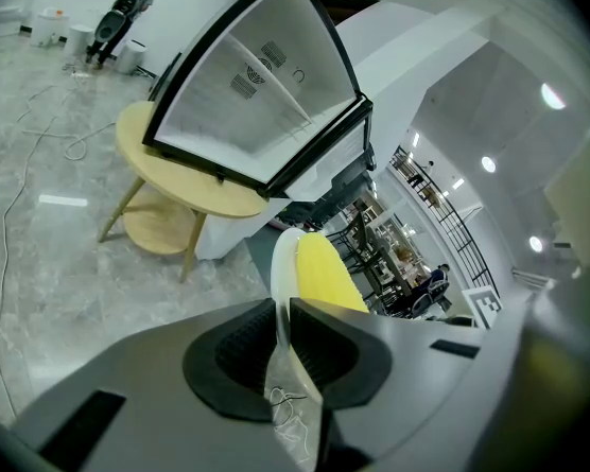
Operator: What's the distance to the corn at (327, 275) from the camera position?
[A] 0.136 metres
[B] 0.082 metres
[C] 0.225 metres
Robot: [A] 0.136 metres
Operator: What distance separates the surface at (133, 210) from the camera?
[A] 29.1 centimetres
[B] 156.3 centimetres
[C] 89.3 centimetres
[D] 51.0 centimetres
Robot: [D] 51.0 centimetres
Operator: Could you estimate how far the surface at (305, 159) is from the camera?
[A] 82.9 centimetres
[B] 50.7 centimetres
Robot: [B] 50.7 centimetres
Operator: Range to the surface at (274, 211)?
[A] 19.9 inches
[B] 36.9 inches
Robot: [B] 36.9 inches
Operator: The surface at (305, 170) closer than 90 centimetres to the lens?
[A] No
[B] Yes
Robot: [B] Yes
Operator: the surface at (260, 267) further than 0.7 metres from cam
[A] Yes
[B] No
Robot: [A] Yes
